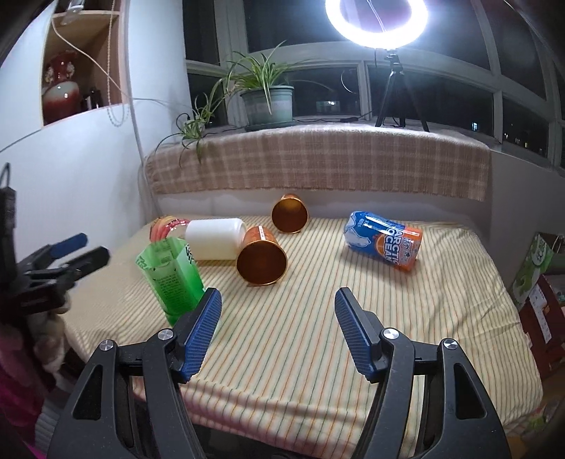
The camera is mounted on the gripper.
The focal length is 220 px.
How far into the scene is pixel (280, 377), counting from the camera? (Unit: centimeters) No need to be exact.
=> 19
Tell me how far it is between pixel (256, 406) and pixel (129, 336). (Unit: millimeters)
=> 210
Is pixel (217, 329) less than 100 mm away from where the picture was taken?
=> No
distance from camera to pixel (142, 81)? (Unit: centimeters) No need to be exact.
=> 47
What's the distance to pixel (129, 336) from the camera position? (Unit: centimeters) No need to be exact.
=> 23
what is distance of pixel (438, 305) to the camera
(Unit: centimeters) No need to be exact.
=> 22
